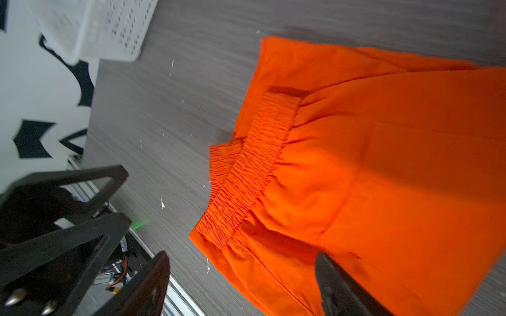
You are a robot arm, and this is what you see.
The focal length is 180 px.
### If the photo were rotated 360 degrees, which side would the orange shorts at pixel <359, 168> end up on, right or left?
Right

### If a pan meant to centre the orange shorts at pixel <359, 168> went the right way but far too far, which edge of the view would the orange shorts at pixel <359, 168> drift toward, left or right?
Left

